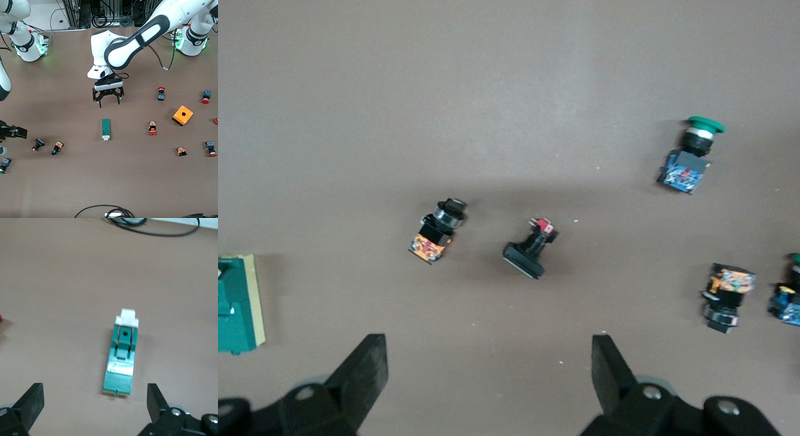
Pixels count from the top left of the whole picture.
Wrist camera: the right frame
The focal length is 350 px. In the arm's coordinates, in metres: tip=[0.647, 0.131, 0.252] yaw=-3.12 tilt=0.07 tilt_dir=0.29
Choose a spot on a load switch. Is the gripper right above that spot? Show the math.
Load switch: at (237, 305)
Going straight down, the gripper lands at: (515, 242)
Offset right in the image ≈ -0.339 m
Offset up in the image ≈ -0.076 m
Image right, in the arm's axes = (cos(yaw), sin(yaw)) = (cos(-3.12), sin(-3.12)) = (-1.000, -0.022)
Image up, in the arm's axes = (-sin(yaw), cos(yaw)) = (0.022, -1.000)
Move = offset right × image right + offset up × image up = -0.339 × (-1.000, -0.022) + (-0.076) × (0.022, -1.000) = (0.337, 0.083) m
Goal = tip + move = (0.647, 0.131) + (0.337, 0.083) = (0.984, 0.214) m
Distance to move = √(0.337² + 0.083²) = 0.347 m
Lined up (within 0.02 m)? 0.347 ≥ 0.02, so no
